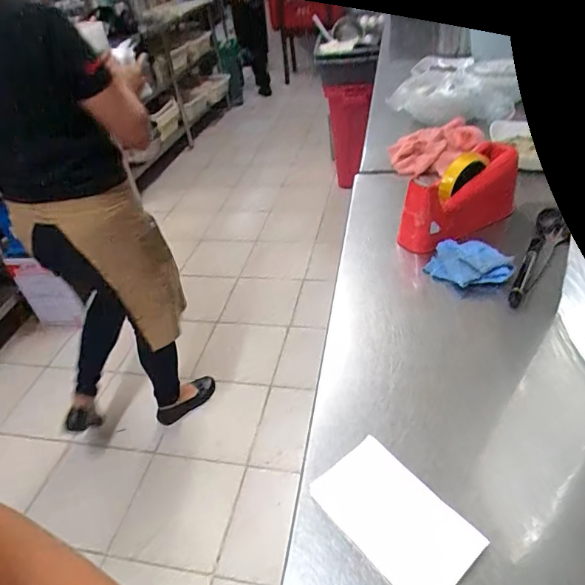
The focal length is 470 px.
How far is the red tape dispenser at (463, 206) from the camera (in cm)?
69.5
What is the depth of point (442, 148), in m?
0.863
